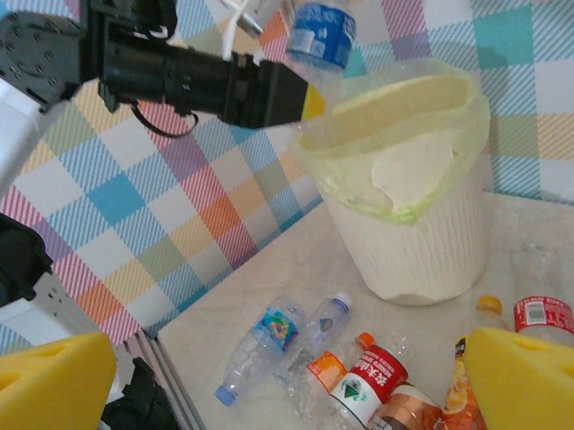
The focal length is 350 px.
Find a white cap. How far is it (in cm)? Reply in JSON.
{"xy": [343, 297], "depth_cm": 61.0}
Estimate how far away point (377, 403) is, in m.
0.432
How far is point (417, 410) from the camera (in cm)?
39.5
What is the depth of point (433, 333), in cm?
52.8
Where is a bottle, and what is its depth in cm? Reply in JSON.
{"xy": [264, 347], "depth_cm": 57.5}
